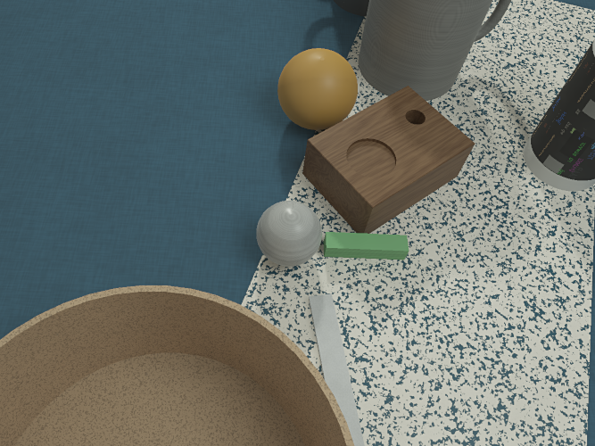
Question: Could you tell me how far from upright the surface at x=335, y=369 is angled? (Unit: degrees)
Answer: 90

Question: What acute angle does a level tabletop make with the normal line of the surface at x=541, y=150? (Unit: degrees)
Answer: 0

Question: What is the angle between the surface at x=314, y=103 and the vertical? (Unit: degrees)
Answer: 25

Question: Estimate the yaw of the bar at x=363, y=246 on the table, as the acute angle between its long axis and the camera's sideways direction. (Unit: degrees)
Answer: 0

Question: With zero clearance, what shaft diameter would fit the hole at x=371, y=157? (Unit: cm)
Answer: 3.7

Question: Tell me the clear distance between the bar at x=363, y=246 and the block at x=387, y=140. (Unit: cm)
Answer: 0.3

